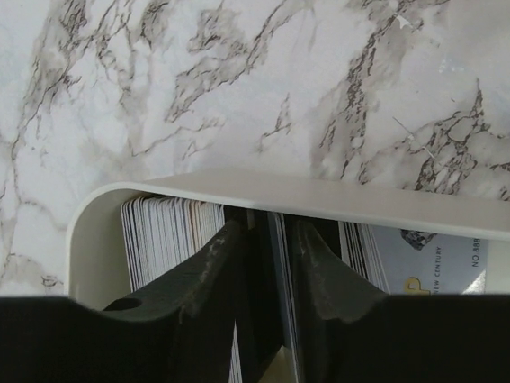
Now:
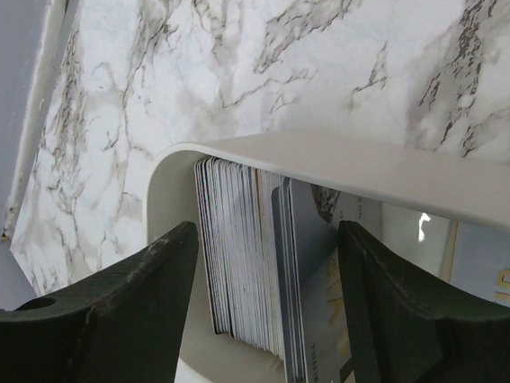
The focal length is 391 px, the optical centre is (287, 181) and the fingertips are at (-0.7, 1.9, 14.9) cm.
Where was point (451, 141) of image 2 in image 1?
[348, 176]
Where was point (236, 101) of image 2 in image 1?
[146, 149]
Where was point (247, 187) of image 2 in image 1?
[181, 222]
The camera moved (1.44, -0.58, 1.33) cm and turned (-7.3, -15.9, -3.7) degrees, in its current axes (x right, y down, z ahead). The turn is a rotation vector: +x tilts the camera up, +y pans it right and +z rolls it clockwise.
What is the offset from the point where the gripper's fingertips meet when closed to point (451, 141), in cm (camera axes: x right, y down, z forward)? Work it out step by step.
In image 1: (348, 176)
Lens distortion: small
With the camera's turn undone = (348, 176) rotated by (7.3, 15.9, 3.7) degrees = (471, 131)
Parallax in x = 471 - 451 = 20 px
Pixels from centre = 471 - 287 = 184 px
Depth = (focal length * move right - pixels from centre * move ahead) / parallax = (391 * 1.44 - 184 * 1.33) / 20 = (563.04 - 244.72) / 20 = 318.32 / 20 = 15.9 cm
Right of the camera = (x - centre x) * depth / focal length = (451 - 287) * 15.9 / 391 = 6.7 cm
Down from the camera = (y - centre y) * depth / focal length = (141 - 181) * 15.9 / 391 = -1.6 cm
Offset = (right, down, depth) - fingertips = (6.7, -1.6, 15.9) - (-0.7, 1.9, 14.9) = (7.4, -3.5, 1.0) cm
If I closed now, would that point be between the fingertips? no
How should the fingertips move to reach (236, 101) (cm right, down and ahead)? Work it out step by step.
In image 1: (146, 149)
Lens distortion: small
With the camera's turn undone = (146, 149) rotated by (7.3, 15.9, 3.7) degrees = (262, 96)
Parallax in x = 262 - 236 = 26 px
Pixels from centre = 262 - 287 = -25 px
Depth = (focal length * move right - pixels from centre * move ahead) / parallax = (391 * 1.44 - (-25) * 1.33) / 26 = (563.04 - (-33.25)) / 26 = 596.29 / 26 = 22.9 cm
Right of the camera = (x - centre x) * depth / focal length = (236 - 287) * 22.9 / 391 = -3.0 cm
Down from the camera = (y - centre y) * depth / focal length = (101 - 181) * 22.9 / 391 = -4.7 cm
Offset = (right, down, depth) - fingertips = (-3.0, -4.7, 22.9) - (-0.7, 1.9, 14.9) = (-2.3, -6.6, 8.0) cm
If I closed now, would that point be between the fingertips? no
